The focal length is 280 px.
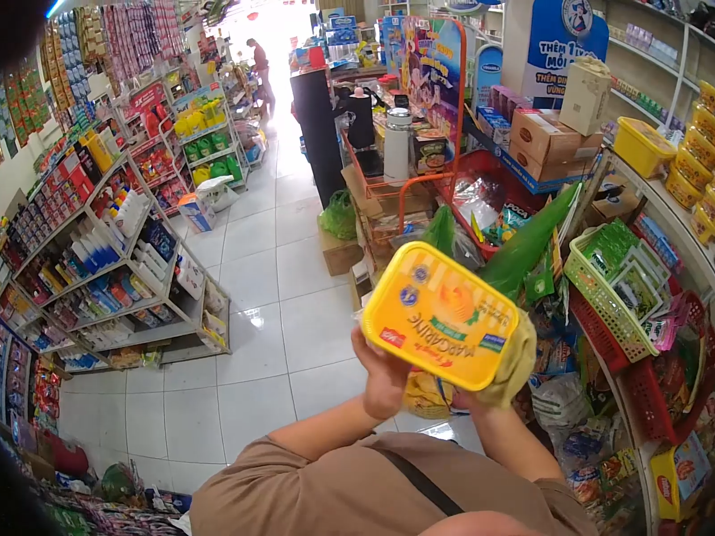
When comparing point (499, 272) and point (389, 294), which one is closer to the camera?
point (389, 294)

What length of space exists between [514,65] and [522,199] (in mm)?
497

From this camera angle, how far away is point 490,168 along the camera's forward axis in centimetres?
98.5

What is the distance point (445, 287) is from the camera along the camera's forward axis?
0.919 ft

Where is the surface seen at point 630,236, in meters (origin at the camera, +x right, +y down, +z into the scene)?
(0.658, -0.066, 0.413)

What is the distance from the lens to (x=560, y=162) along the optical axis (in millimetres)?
559

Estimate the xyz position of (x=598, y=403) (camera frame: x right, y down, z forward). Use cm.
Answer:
(80.5, 48.9, 57.7)

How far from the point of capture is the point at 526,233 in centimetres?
60.6

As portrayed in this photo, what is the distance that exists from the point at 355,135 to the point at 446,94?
1.368 feet

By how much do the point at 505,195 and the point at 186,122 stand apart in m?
2.954

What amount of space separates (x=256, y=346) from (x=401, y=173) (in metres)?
1.432

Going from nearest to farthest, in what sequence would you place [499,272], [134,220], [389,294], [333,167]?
[389,294]
[499,272]
[134,220]
[333,167]

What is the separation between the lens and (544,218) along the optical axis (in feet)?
1.789

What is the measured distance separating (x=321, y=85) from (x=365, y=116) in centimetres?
64.9

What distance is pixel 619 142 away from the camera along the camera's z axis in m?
0.288

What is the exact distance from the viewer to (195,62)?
1.872 meters

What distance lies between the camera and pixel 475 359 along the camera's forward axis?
276 millimetres

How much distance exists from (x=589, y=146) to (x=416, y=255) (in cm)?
71.4

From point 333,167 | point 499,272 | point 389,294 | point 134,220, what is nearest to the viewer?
point 389,294

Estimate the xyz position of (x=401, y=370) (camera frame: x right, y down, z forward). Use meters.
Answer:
(0.056, 0.134, 0.338)

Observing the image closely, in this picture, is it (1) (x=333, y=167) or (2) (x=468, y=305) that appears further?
(1) (x=333, y=167)

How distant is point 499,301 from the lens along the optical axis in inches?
11.33
